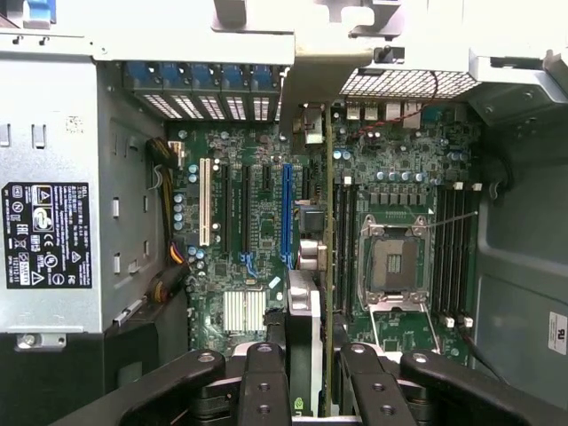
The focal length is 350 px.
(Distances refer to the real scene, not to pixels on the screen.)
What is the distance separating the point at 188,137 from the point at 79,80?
150 mm

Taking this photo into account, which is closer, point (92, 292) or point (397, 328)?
point (92, 292)

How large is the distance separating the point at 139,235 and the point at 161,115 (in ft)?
0.379

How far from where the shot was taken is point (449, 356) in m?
0.384

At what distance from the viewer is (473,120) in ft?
1.200

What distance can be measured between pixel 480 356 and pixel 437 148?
0.222 m

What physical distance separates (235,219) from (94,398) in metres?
0.194

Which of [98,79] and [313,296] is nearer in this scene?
[313,296]

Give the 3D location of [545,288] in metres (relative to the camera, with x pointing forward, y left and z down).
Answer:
(0.287, -0.218, 0.059)

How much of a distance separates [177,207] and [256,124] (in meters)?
0.115

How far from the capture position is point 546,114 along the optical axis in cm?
26.3

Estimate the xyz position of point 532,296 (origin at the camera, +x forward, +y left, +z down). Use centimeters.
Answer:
(30.2, -21.8, 6.9)

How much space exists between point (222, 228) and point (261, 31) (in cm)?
21.1

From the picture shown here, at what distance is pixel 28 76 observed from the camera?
20.1 cm

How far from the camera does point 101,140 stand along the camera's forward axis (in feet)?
0.699

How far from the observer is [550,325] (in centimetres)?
28.1

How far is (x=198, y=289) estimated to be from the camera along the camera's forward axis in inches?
14.23

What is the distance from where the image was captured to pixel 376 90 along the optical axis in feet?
1.010

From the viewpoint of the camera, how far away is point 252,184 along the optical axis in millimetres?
358

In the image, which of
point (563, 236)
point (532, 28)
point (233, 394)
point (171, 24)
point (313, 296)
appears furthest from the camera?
point (532, 28)

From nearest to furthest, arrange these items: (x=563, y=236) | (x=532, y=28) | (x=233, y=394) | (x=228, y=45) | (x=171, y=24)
(x=233, y=394) < (x=228, y=45) < (x=563, y=236) < (x=171, y=24) < (x=532, y=28)

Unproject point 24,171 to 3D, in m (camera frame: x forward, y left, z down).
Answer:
(0.205, 0.153, -0.027)
